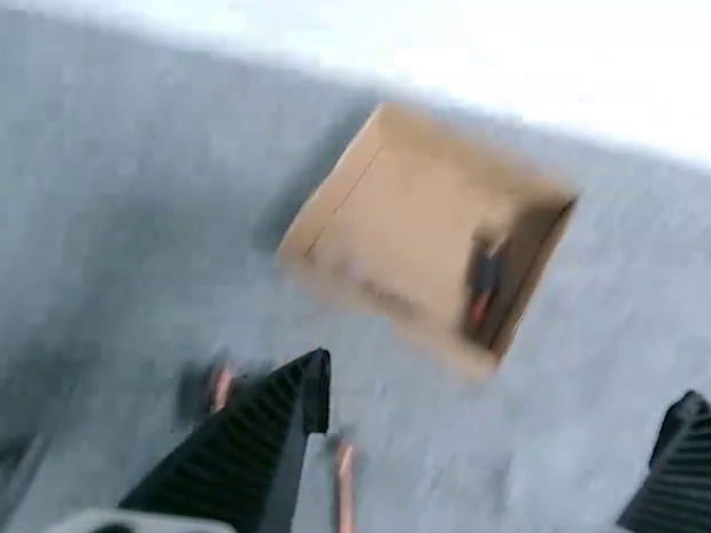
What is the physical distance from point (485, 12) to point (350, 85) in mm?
132

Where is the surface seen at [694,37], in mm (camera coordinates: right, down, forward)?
(222, -150, 333)

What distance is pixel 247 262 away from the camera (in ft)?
1.247

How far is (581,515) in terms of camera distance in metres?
0.315

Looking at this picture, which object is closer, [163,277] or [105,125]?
[163,277]

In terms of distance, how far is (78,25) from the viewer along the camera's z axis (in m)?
0.472

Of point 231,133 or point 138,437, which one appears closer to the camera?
point 138,437

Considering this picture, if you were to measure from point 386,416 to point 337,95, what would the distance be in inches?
10.58

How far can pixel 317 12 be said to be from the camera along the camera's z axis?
1.307 feet

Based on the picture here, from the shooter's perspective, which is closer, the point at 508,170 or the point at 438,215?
the point at 508,170

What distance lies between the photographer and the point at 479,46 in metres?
0.387

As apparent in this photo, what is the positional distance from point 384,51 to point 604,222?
0.719 feet

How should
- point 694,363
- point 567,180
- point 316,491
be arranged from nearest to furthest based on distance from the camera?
point 316,491 → point 694,363 → point 567,180

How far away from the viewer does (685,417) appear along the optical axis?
0.327 ft

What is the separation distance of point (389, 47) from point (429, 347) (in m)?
0.241

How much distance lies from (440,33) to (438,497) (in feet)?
1.061

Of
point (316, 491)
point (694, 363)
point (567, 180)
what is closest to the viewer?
point (316, 491)

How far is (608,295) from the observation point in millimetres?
372

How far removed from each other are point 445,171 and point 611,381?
0.193m

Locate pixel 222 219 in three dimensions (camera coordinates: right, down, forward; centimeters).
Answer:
(-10.0, -3.5, 39.4)

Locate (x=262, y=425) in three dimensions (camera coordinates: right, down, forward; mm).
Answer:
(-17, 29, 97)

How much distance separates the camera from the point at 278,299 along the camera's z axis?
1.209 feet

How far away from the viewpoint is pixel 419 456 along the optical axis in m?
0.328
